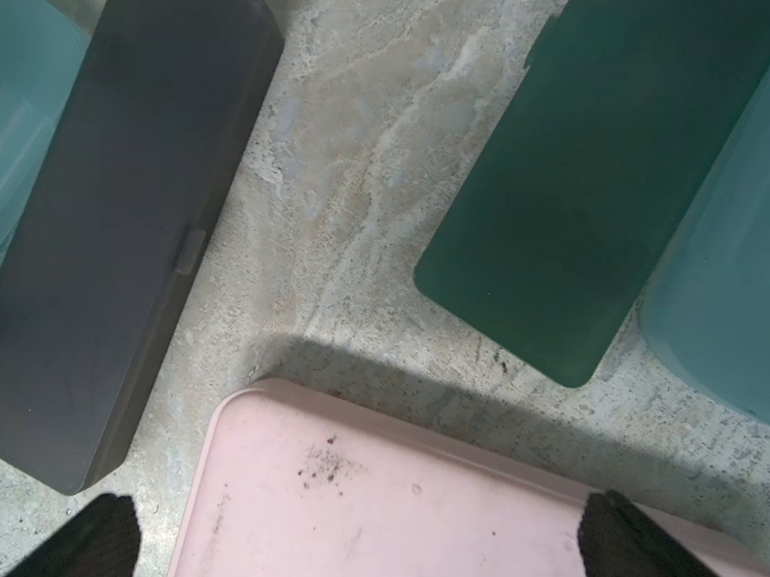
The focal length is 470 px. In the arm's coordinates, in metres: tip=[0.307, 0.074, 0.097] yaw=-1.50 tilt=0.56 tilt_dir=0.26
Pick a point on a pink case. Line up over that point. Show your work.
Pink case: pixel (378, 548)
Going straight down, the gripper lands at: (369, 426)
Gap right in the image ≈ 0.002 m
Gap up in the image ≈ -0.036 m
Image right, in the arm's axes = (cos(yaw), sin(yaw)) = (cos(-1.50), sin(-1.50)) = (0.071, -0.997)
Image up, in the arm's axes = (-sin(yaw), cos(yaw)) = (0.997, 0.071)
Move = gap right × image right + gap up × image up = 0.002 × (0.071, -0.997) + (-0.036) × (0.997, 0.071) = (-0.036, -0.005) m
New position = tip + move = (0.307, 0.074) + (-0.036, -0.005) = (0.271, 0.069) m
Length of the move = √((-0.036)² + (-0.005)²) = 0.036 m
Lined up before the move (within 0.02 m)? 0.036 ≥ 0.02, so no
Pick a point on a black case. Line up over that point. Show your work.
Black case: pixel (66, 351)
Going straight down, the gripper lands at: (369, 426)
Gap right in the image ≈ -0.120 m
Gap up in the image ≈ 0.022 m
Image right, in the arm's axes = (cos(yaw), sin(yaw)) = (cos(-1.50), sin(-1.50)) = (0.071, -0.997)
Image up, in the arm's axes = (-sin(yaw), cos(yaw)) = (0.997, 0.071)
Move = gap right × image right + gap up × image up = -0.120 × (0.071, -0.997) + 0.022 × (0.997, 0.071) = (0.013, 0.121) m
New position = tip + move = (0.307, 0.074) + (0.013, 0.121) = (0.320, 0.195) m
Length of the move = √(0.013² + 0.121²) = 0.122 m
Lined up before the move (within 0.02 m)? 0.122 ≥ 0.02, so no
